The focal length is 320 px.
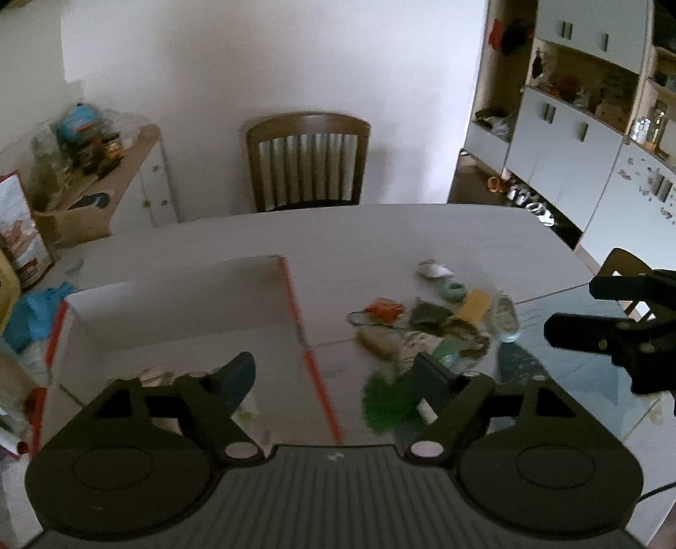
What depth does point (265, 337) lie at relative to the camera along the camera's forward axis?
375 millimetres

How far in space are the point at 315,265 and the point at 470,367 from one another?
0.266 meters

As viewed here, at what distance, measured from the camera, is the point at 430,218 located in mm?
592

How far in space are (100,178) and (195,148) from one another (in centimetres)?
43.2

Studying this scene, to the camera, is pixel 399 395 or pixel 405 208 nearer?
pixel 399 395

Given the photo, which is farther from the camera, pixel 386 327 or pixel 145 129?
pixel 145 129

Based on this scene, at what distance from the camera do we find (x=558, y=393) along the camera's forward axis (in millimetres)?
73

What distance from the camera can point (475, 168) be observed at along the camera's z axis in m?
2.675

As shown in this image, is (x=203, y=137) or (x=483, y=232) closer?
(x=483, y=232)

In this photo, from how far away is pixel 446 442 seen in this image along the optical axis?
0.202 feet

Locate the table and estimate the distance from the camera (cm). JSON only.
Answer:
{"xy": [380, 237], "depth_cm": 53.7}

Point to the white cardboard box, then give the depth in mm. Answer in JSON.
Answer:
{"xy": [178, 296], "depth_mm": 321}

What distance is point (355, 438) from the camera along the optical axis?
0.296 metres

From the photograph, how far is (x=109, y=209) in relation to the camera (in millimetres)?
544

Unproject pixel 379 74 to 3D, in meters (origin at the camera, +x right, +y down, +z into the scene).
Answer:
(0.167, -0.767, 0.985)

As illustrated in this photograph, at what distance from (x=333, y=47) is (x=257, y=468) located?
1.184 metres

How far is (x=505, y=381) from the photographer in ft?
1.122

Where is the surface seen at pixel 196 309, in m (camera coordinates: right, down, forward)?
(-0.160, 0.033, 0.341)

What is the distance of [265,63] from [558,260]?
3.405 feet
